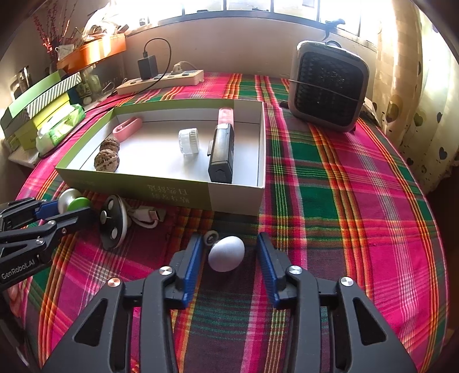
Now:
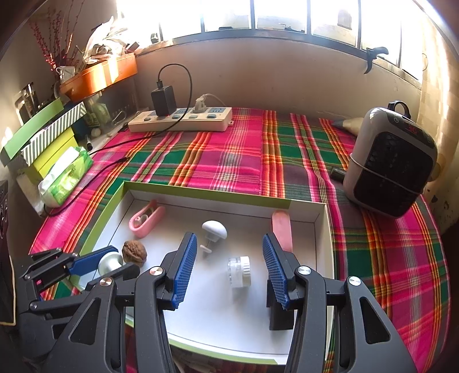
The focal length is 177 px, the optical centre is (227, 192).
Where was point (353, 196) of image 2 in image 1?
[295, 108]
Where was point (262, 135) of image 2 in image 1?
[226, 85]
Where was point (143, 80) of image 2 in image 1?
[130, 56]
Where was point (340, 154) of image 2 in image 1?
hidden
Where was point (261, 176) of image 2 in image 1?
hidden
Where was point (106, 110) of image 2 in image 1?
[97, 80]
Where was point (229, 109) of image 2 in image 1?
[201, 70]
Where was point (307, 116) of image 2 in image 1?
[270, 76]
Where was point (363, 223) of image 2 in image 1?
[308, 130]
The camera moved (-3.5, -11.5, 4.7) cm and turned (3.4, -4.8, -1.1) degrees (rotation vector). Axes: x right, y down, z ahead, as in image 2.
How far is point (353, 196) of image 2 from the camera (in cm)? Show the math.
In image 1: (295, 108)
Lens distortion: too large to triangulate
Estimated depth ≈ 18.4 cm
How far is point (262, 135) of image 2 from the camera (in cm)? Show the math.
In image 1: (226, 85)
Lens distortion: too large to triangulate
Estimated depth ≈ 32.2 cm
